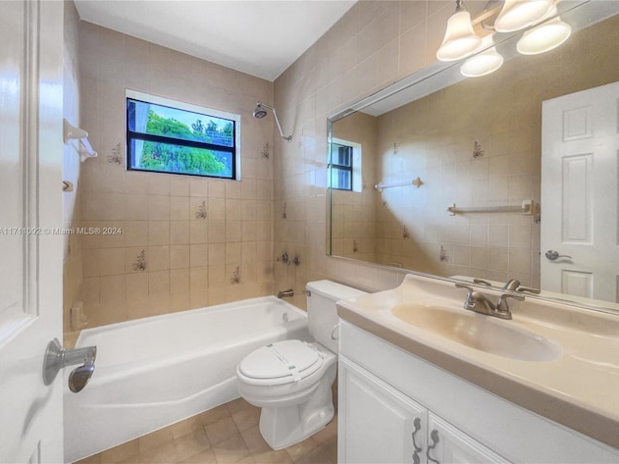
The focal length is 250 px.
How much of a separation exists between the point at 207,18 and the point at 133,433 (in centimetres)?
254

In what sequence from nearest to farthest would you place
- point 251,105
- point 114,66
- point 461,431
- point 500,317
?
1. point 461,431
2. point 500,317
3. point 114,66
4. point 251,105

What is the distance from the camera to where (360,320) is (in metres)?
0.87

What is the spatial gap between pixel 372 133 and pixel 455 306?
1.09 metres

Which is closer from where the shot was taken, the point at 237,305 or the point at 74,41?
the point at 74,41

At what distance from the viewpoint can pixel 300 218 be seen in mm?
2133

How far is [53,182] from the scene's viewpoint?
0.49 metres

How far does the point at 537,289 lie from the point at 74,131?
1.98m

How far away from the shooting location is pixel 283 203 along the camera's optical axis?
235 centimetres

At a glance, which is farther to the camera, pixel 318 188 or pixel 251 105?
pixel 251 105

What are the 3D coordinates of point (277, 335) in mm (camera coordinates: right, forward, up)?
(-223, 1732, -709)

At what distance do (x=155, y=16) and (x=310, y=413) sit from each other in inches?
106

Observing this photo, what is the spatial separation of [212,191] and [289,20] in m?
1.38

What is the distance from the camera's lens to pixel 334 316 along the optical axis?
1.51 metres

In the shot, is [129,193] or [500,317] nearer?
[500,317]

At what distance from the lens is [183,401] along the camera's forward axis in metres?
1.47

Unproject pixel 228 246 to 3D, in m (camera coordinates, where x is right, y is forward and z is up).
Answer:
(-0.74, 2.28, -0.13)

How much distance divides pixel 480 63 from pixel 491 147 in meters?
0.37

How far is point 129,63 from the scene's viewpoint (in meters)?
1.85

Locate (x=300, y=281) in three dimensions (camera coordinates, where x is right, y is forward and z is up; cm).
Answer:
(-8, 214, -42)

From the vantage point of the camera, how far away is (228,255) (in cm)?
228

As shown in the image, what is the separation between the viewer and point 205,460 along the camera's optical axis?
1.23 meters

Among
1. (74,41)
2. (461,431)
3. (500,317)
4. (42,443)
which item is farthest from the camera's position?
(74,41)
